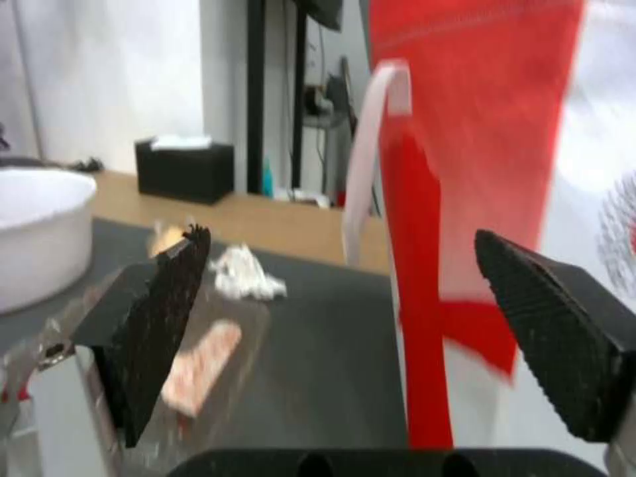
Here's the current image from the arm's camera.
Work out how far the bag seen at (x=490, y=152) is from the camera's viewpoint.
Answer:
0.156 m
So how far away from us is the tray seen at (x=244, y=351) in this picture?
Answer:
0.375 m
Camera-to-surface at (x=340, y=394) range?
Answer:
0.333 m
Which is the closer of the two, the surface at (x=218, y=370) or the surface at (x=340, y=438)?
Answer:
the surface at (x=340, y=438)
